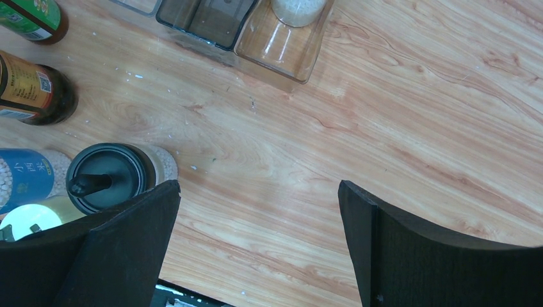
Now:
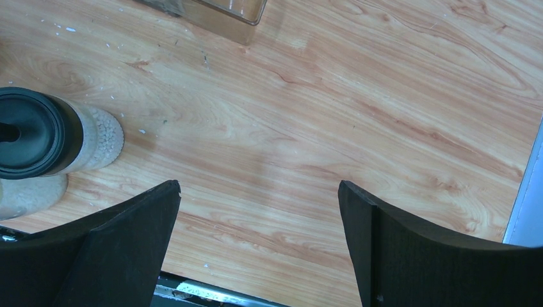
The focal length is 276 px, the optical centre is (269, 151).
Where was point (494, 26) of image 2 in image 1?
[526, 78]
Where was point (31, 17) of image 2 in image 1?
[108, 66]
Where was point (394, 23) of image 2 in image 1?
[428, 74]
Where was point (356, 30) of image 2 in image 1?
[391, 80]
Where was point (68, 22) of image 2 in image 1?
[137, 70]
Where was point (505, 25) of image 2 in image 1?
[537, 77]
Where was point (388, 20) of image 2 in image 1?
[422, 71]
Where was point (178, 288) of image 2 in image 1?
out of view
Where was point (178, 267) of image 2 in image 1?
[218, 293]
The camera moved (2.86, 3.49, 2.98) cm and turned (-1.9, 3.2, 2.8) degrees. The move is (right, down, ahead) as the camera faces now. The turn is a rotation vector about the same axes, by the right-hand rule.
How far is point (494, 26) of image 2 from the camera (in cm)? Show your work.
Match in image 1: (526, 78)
Lens distortion: small
With the camera's turn undone = (526, 78) rotated by (1.9, -3.2, -2.8) degrees = (497, 60)
Disparity in y = 60 - 26 = 34 px
Pixels from centre = 60 - 151 = -91 px
Depth = (focal length * move down - pixels from centre * move ahead) / disparity = (276 * 3.49 - (-91) * 2.98) / 34 = (963.24 - (-271.18)) / 34 = 1234.42 / 34 = 36.3 cm
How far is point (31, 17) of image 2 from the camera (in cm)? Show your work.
Match in image 1: (108, 66)
Lens distortion: small
With the camera's turn undone = (108, 66) rotated by (1.9, -3.2, -2.8) degrees = (80, 61)
Disparity in x = 80 - 31 = 49 px
Pixels from centre = 80 - 269 = -189 px
Depth = (focal length * move right - pixels from centre * move ahead) / disparity = (276 * 2.86 - (-189) * 2.98) / 49 = (789.36 - (-563.22)) / 49 = 1352.58 / 49 = 27.6 cm
